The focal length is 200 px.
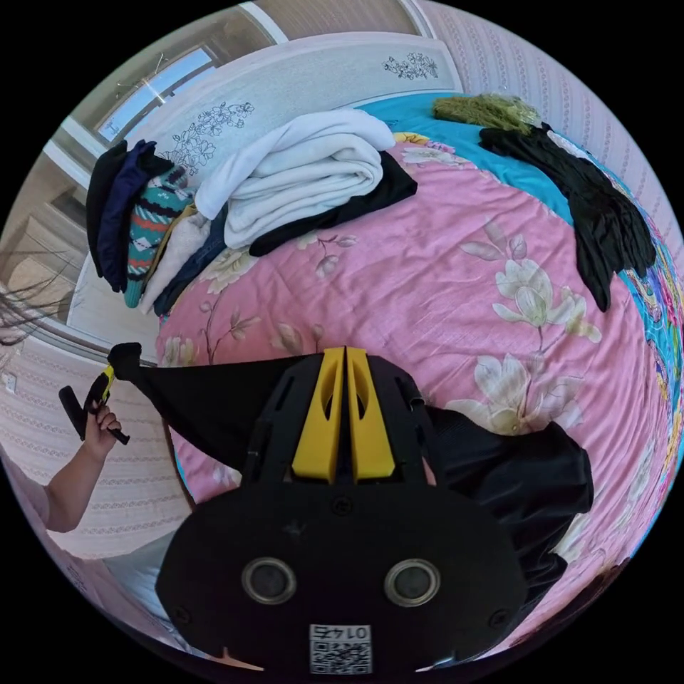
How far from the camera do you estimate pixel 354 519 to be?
4.1 centimetres

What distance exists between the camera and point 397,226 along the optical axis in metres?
0.256

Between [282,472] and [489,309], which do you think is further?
[489,309]

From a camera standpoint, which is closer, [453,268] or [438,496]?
[438,496]

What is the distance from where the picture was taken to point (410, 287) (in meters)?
0.229

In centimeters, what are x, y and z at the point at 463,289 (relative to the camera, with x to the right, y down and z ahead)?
(14.2, -7.3, 20.9)

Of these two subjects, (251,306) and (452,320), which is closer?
(452,320)

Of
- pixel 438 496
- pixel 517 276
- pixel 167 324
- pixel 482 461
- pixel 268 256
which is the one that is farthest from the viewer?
pixel 167 324

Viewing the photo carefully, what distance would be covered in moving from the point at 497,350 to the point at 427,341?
8.3 cm

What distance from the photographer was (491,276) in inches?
7.92

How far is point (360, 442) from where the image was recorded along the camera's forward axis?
6.7 cm

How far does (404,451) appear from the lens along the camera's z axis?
6.3 cm

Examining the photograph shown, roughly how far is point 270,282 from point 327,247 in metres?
0.110

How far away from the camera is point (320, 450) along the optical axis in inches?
2.54

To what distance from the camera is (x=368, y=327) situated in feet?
0.766

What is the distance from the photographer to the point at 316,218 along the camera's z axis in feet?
0.948

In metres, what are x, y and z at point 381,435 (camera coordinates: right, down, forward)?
(0.014, 0.031, 0.069)

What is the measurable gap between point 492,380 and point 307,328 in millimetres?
229

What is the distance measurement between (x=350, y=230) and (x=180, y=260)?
435mm

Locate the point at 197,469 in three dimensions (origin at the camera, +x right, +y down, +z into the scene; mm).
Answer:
(-270, 217, 270)

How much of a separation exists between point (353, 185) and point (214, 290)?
329 mm

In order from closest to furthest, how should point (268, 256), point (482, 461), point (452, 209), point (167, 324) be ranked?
point (482, 461) < point (452, 209) < point (268, 256) < point (167, 324)

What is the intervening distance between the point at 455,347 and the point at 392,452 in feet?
0.577
